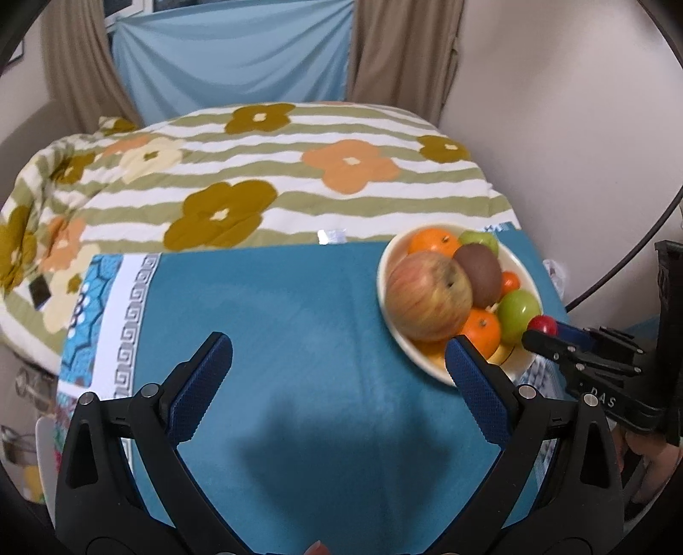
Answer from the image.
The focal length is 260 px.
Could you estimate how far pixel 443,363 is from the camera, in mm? 219 mm
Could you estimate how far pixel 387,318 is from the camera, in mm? 216 mm
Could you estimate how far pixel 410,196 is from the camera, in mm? 682 mm
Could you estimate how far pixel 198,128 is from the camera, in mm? 838 mm
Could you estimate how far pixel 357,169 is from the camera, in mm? 729 mm
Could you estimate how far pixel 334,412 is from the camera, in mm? 193 mm
